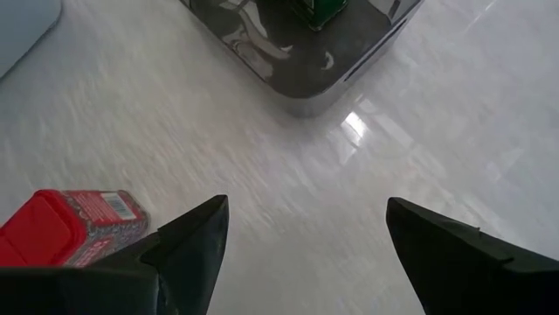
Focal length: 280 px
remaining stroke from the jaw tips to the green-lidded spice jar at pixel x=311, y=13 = 0.166 metres
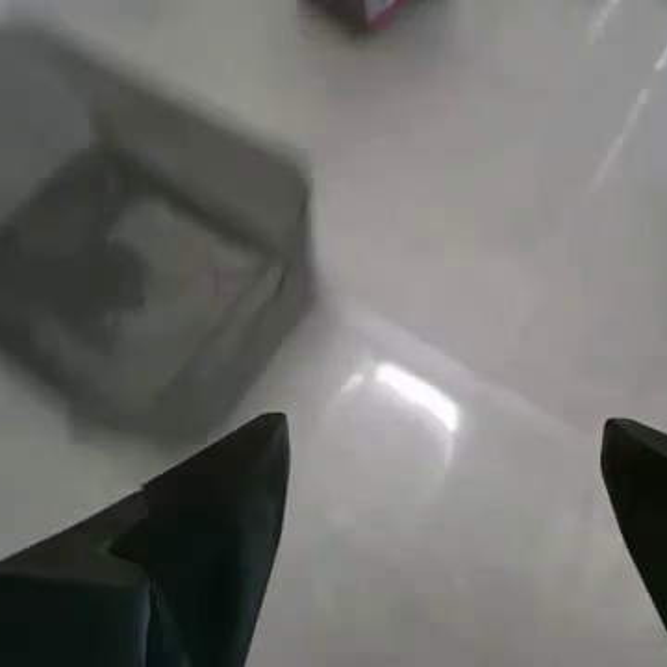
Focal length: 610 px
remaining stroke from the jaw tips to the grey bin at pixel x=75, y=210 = 0.260 metres
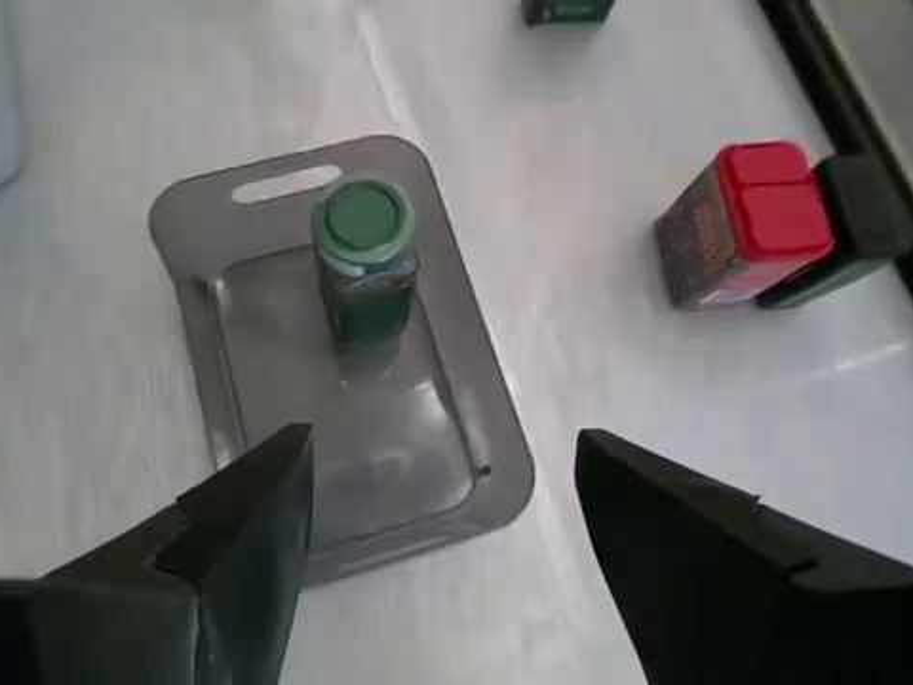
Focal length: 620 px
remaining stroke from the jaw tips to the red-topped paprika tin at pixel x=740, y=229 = 0.215 metres
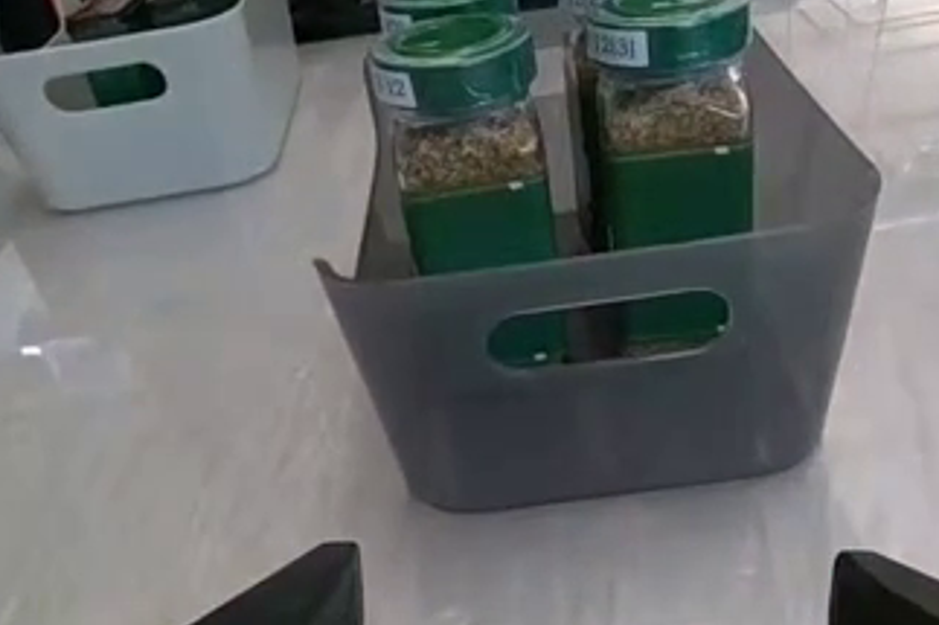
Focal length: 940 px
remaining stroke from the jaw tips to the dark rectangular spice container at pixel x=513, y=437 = 0.136 metres
